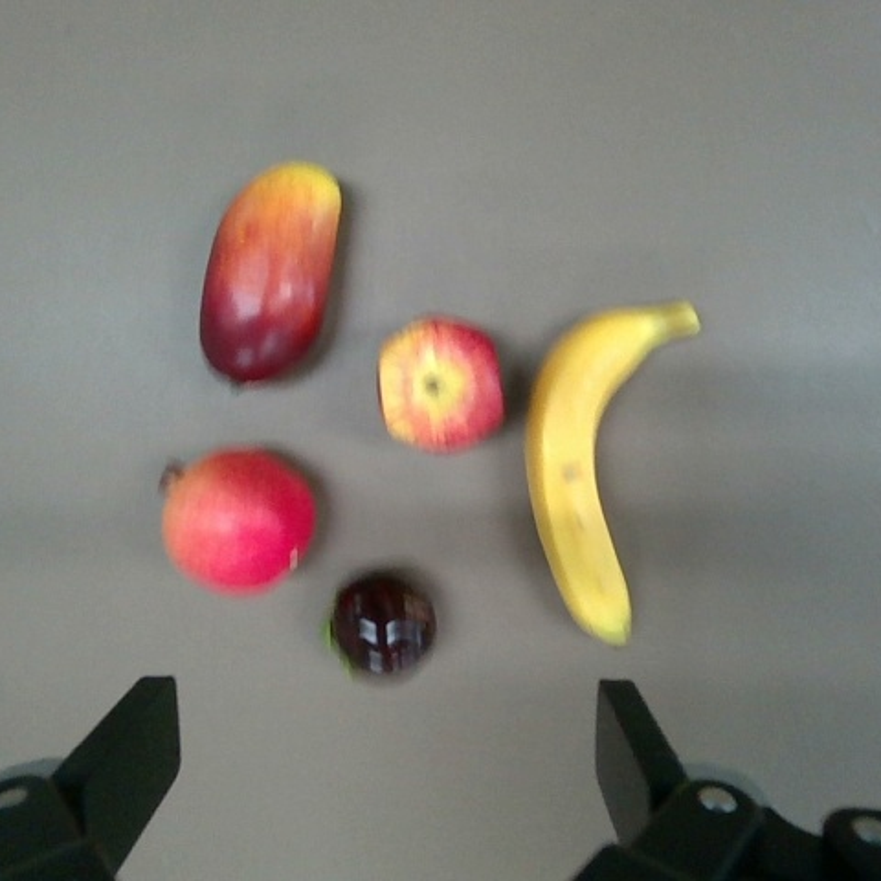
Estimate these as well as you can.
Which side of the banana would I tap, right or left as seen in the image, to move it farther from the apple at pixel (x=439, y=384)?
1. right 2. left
2.
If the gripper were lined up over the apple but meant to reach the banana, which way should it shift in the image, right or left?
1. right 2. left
1.
